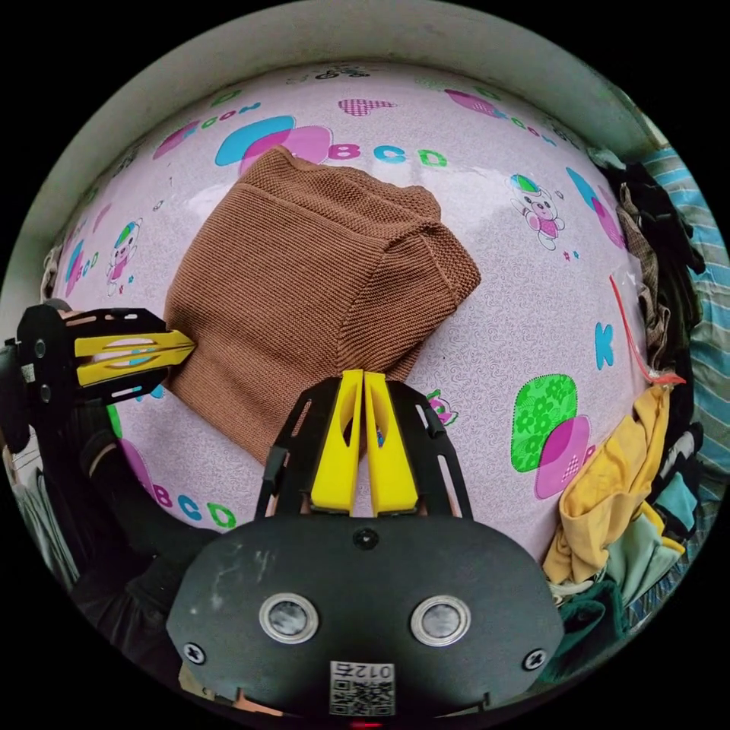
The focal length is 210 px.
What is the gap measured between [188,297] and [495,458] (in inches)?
13.37

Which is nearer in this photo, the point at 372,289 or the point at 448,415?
the point at 372,289

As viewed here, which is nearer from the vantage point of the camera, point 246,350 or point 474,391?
point 246,350

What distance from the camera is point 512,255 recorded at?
7.49 inches

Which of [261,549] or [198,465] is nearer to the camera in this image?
[261,549]

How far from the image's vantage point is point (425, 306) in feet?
0.501

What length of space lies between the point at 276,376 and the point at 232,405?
0.054 meters

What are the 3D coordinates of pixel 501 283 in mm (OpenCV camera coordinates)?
(146, -97, 192)

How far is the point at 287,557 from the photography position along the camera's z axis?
0.126 feet

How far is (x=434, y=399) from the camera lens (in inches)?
7.59

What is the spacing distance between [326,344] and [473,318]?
144 millimetres

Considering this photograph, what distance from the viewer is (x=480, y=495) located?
20.3 cm

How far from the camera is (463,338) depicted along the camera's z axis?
0.192 m

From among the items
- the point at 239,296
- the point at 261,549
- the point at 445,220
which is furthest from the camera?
the point at 445,220

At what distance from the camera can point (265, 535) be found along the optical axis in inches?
1.66

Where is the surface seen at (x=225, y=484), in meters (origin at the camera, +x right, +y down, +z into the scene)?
(-0.160, 0.125, 0.191)

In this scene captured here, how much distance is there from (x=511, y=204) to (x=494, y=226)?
0.208 ft

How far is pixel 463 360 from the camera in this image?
0.633 feet

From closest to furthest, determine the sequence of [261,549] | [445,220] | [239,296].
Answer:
[261,549]
[239,296]
[445,220]

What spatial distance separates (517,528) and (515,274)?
34.3 centimetres

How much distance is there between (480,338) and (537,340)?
0.084 metres

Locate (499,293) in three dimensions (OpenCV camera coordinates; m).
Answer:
(0.143, -0.085, 0.192)

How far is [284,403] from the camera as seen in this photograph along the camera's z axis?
0.530ft
